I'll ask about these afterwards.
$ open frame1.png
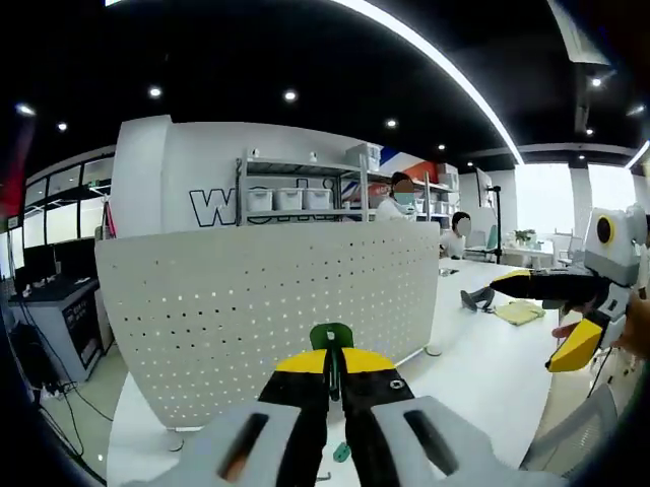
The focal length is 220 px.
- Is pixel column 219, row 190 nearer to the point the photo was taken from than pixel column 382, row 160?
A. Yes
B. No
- A
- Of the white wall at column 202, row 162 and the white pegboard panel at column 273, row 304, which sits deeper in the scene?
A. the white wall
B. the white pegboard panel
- A
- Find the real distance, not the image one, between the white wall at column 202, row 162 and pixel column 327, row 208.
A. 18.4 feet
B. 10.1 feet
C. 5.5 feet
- C
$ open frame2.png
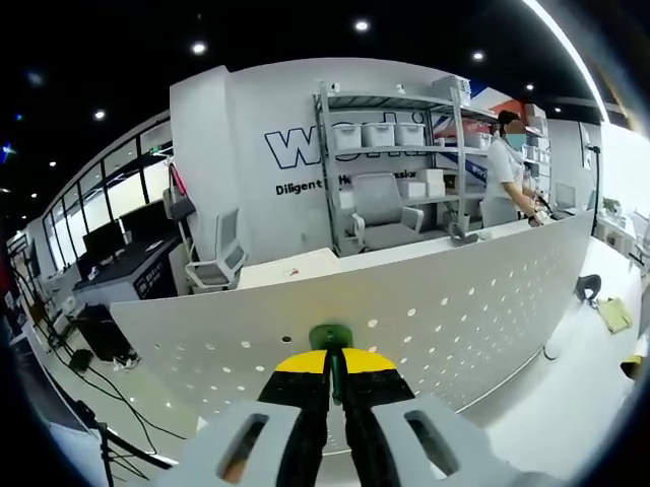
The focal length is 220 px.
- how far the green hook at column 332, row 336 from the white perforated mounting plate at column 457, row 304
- 0.3 feet
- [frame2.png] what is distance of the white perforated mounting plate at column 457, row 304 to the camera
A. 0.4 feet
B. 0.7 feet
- A
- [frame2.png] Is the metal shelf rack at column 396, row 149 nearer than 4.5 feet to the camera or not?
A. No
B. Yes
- A
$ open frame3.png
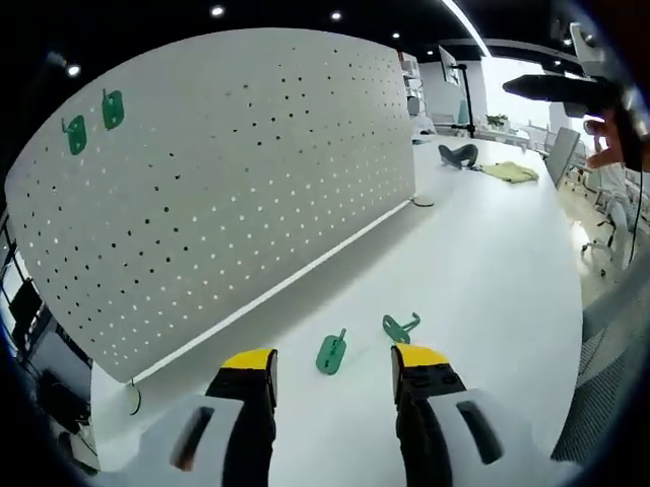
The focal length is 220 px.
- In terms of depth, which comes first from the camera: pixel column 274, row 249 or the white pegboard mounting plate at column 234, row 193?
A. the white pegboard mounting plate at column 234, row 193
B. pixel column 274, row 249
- A
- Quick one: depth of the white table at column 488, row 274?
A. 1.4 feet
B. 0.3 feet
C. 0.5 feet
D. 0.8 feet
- D
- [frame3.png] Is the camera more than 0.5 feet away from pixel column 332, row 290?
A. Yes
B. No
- A
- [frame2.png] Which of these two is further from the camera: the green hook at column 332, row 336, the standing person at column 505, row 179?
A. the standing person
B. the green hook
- A
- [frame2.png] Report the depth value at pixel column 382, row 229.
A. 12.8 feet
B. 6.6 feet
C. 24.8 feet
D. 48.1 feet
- B
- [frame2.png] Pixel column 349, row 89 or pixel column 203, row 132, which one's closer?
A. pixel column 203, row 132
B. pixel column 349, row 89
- A
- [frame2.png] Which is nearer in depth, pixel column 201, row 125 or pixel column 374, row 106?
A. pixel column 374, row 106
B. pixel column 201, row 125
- B
